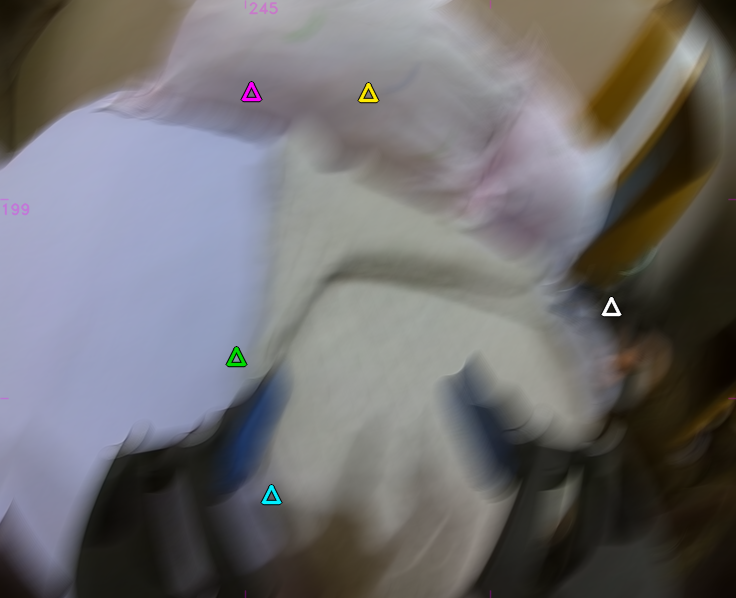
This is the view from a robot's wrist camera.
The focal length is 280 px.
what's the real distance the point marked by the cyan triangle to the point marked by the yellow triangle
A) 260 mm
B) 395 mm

B)

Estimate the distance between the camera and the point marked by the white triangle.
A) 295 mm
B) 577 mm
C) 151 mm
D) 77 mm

A)

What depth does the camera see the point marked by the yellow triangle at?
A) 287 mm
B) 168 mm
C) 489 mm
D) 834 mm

A)

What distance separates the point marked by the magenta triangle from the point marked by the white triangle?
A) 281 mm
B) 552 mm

B)

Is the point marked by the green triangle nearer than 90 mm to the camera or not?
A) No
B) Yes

A)

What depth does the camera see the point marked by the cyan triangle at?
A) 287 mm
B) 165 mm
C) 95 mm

C)

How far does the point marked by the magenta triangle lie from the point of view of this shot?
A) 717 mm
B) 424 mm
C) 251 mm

C)

